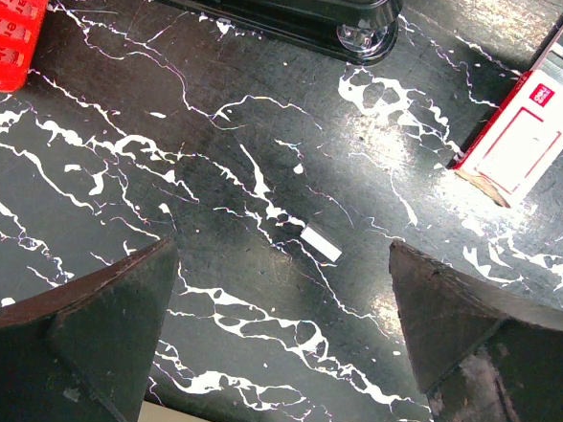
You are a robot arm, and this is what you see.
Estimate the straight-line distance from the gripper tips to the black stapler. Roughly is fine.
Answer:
112 millimetres
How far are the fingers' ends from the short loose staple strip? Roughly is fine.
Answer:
89 millimetres
